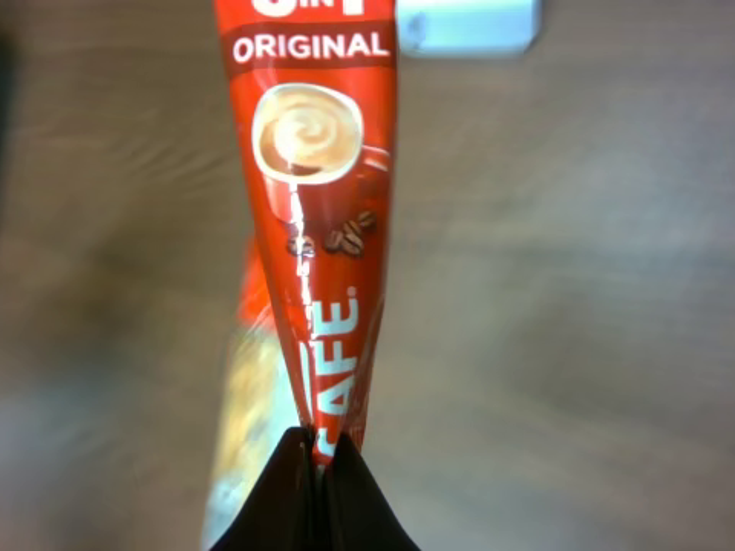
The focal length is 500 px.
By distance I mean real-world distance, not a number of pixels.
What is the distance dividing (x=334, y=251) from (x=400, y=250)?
288mm

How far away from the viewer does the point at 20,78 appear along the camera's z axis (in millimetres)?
533

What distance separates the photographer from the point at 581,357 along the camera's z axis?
32.0cm

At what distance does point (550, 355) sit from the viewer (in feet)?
1.07

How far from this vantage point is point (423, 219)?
14.10 inches

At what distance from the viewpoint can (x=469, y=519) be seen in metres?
0.34

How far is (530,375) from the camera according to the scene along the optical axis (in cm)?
33.1

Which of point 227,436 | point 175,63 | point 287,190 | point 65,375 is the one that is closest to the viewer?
point 287,190

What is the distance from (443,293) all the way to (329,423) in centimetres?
27.9

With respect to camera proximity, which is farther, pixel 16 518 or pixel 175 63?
pixel 16 518

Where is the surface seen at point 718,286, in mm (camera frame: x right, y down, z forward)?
(196, 6, 295)

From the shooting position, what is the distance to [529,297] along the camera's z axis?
1.090 ft

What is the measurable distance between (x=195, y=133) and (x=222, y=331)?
18.0cm

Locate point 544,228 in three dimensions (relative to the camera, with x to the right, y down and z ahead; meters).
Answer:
(0.112, -0.030, 0.329)

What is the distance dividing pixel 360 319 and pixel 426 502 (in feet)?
1.04

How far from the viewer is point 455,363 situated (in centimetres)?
34.9

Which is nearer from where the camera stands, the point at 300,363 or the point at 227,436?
the point at 300,363

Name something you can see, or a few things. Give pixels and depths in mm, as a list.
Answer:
- coffee sachet (314, 230): 77 mm
